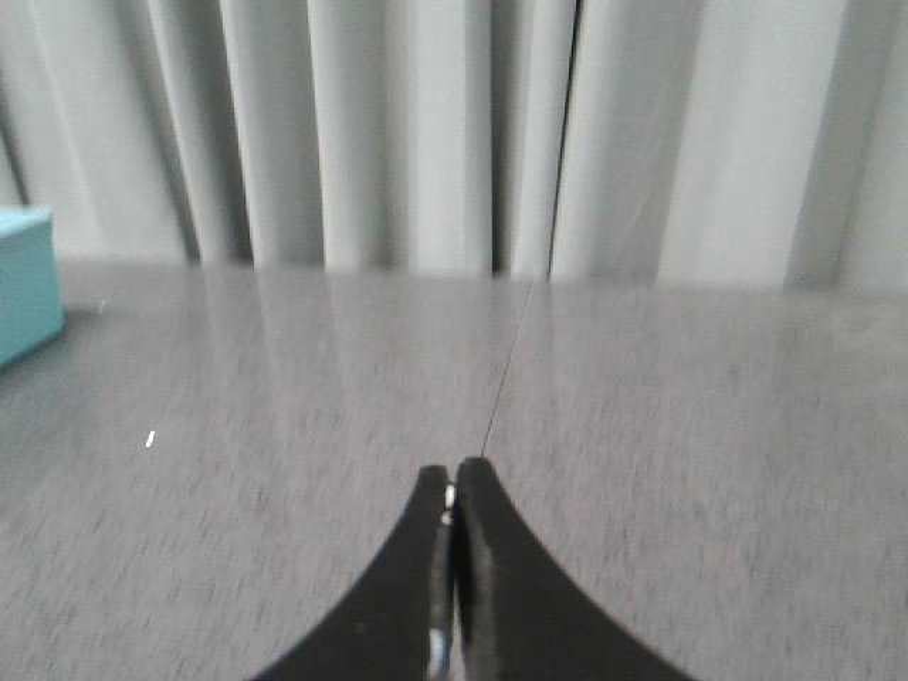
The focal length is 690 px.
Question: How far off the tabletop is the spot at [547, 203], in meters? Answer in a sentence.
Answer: Its height is 0.082m.

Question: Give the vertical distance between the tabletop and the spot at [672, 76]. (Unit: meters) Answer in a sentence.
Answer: It's 0.195m up.

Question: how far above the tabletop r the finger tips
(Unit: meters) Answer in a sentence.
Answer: The tips are 0.164m up.

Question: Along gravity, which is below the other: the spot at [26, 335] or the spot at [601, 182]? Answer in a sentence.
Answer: The spot at [26, 335] is lower.

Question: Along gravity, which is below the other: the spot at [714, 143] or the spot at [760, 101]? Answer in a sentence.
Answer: It's the spot at [714, 143].

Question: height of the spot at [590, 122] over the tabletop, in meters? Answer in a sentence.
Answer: It's 0.160m up.

